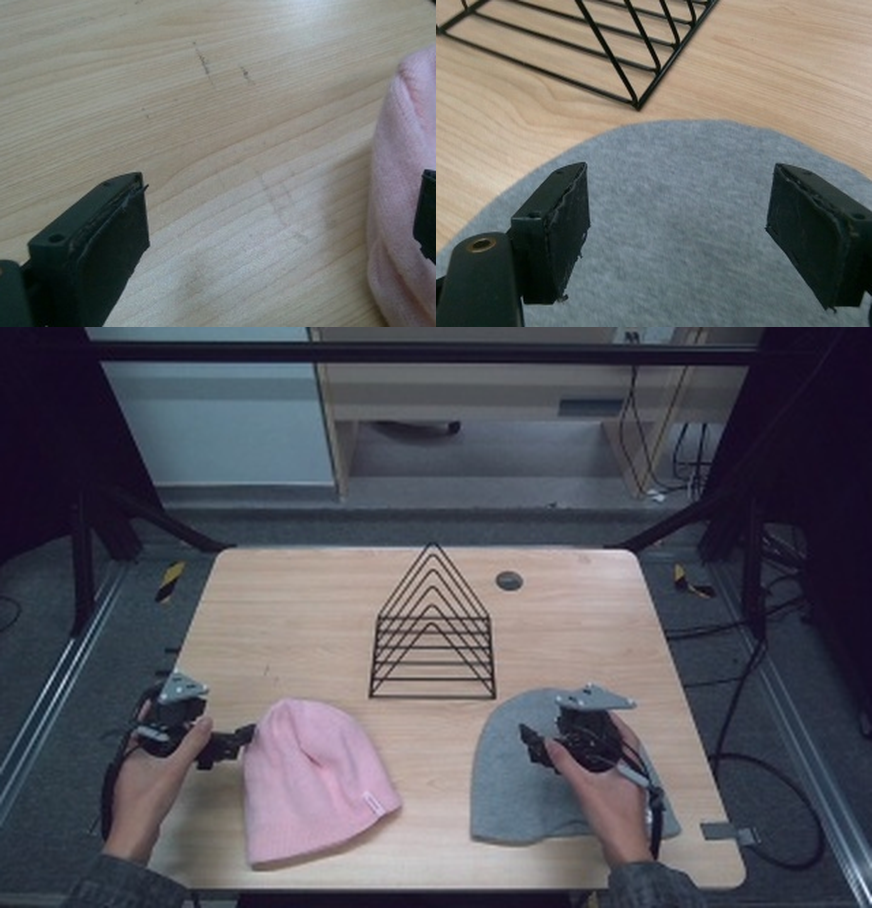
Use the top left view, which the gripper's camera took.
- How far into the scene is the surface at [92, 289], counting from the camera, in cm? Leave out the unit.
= 7.0
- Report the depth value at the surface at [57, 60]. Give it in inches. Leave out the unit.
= 8.3
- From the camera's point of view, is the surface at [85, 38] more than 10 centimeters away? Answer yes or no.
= Yes.
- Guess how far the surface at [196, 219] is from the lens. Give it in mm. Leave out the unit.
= 155
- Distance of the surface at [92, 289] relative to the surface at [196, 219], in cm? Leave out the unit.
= 8.6
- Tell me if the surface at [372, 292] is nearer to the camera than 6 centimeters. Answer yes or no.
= No.
